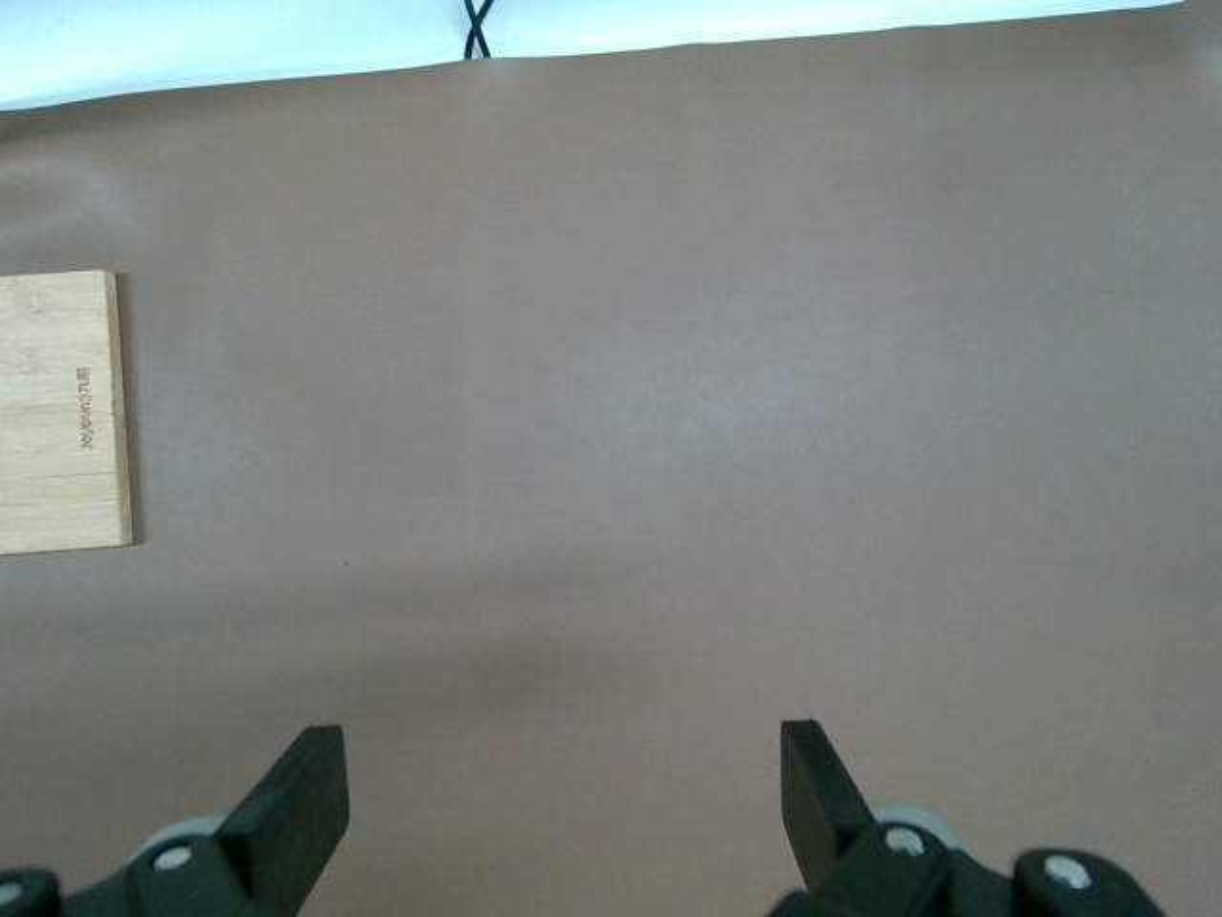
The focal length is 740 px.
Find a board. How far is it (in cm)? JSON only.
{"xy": [65, 488], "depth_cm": 62.3}
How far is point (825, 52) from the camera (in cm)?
64.0
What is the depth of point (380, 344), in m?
0.641
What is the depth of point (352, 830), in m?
0.638
